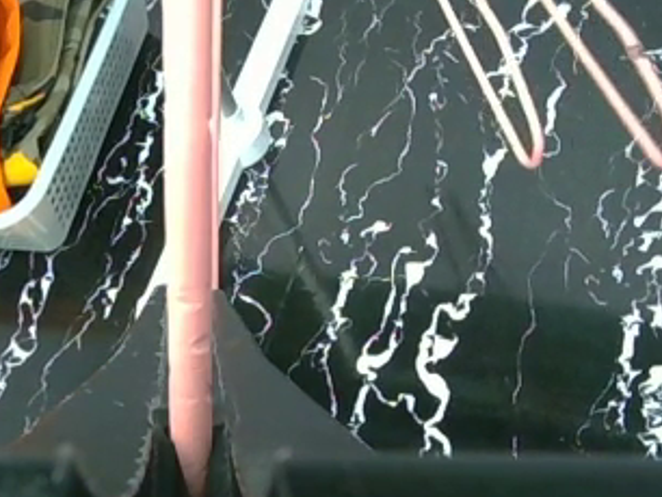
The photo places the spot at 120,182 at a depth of 73.7 centimeters.
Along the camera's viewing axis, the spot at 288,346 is 62.1 centimeters out.
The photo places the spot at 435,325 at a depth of 60.7 centimeters.
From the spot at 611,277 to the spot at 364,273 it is 16.6 centimeters.
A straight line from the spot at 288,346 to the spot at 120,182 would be 23.3 centimeters long.
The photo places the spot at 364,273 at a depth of 64.0 centimeters.
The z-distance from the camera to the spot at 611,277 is 60.1 centimeters.
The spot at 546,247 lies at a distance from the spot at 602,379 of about 10.1 centimeters.
